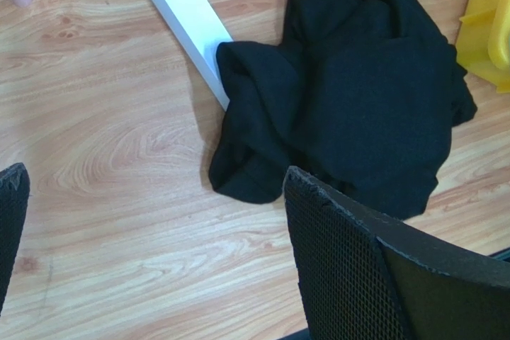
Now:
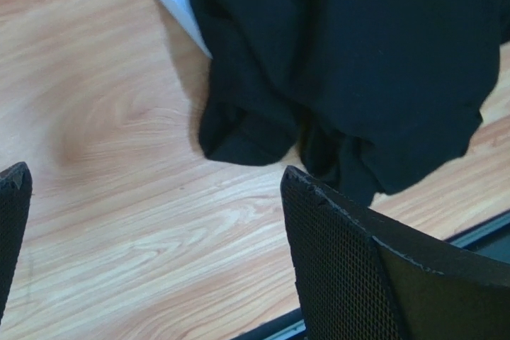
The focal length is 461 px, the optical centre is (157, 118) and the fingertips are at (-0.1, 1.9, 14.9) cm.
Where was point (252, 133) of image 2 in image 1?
[254, 174]
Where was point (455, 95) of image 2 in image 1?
[418, 158]
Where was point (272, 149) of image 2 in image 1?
[269, 189]
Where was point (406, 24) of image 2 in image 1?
[383, 98]
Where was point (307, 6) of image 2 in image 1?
[307, 75]
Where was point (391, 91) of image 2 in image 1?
[370, 147]
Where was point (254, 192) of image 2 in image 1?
[250, 227]
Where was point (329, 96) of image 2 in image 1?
[322, 145]
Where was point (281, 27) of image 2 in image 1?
[287, 87]
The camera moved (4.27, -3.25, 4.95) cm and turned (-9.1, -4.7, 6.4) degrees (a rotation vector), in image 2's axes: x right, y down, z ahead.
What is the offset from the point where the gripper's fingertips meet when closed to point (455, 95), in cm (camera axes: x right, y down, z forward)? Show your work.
Same point in image 1: (418, 158)
Lens distortion: small
Corrected for the turn = (418, 158) rotated by (9.1, 4.7, -6.4) degrees = (471, 52)
Disparity in y = 52 − 95 = -43 px
Pixels from centre = 52 − 118 = -66 px
Depth = (focal length × move down − pixels from centre × move ahead) ÷ disparity = (461 × (-3.25) − (-66) × 4.95) ÷ (-43) = (-1498.25 − (-326.7)) ÷ (-43) = -1171.55 ÷ (-43) = 27.2 cm
Right of the camera ≈ 17.8 cm
Down from the camera ≈ -1.4 cm
From the fingertips = (right, down, depth) − fingertips = (17.8, -1.4, 27.2) − (-0.1, 1.9, 14.9) = (17.9, -3.3, 12.3) cm
If I closed now, would that point be between the fingertips? no
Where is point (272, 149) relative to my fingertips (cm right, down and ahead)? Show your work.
Same point in image 1: (269, 189)
Lens distortion: small
Corrected for the turn = (269, 189) rotated by (9.1, 4.7, -6.4) degrees = (312, 101)
Disparity in y = 101 − 149 = -48 px
Pixels from centre = 101 − 118 = -17 px
Depth = (focal length × move down − pixels from centre × move ahead) ÷ disparity = (461 × (-3.25) − (-17) × 4.95) ÷ (-48) = (-1498.25 − (-84.15)) ÷ (-48) = -1414.1 ÷ (-48) = 29.5 cm
Right of the camera = (x − centre x) × depth ÷ focal length = (272 − 157) × 29.5 ÷ 461 = 7.4 cm
Down from the camera = (y − centre y) × depth ÷ focal length = (149 − 118) × 29.5 ÷ 461 = 2.0 cm
From the fingertips = (right, down, depth) − fingertips = (7.4, 2.0, 29.5) − (-0.1, 1.9, 14.9) = (7.5, 0.1, 14.6) cm
If I closed now, would that point be between the fingertips? no
